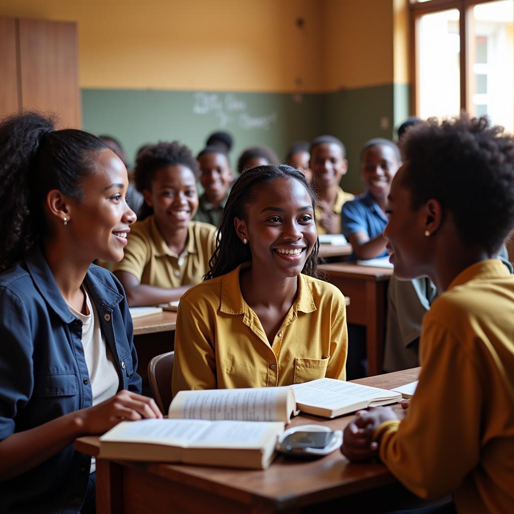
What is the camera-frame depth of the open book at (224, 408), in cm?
146.4
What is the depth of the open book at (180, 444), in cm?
130.2
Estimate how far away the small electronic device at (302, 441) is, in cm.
134.0
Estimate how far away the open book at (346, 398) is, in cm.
165.3
